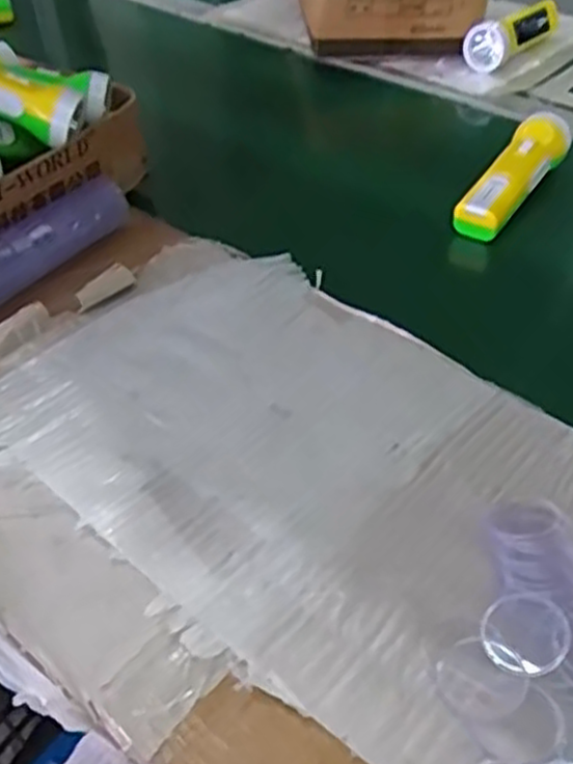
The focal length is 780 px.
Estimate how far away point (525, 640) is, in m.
0.41
